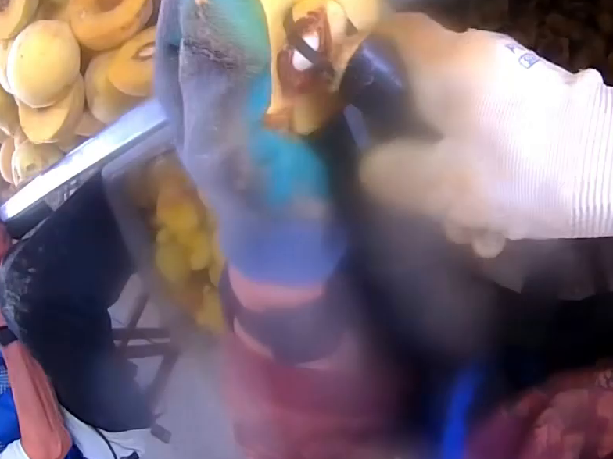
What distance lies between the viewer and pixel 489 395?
0.216m

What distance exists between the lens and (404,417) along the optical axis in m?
0.242

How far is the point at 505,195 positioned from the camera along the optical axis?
129mm

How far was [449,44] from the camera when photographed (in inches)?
5.35
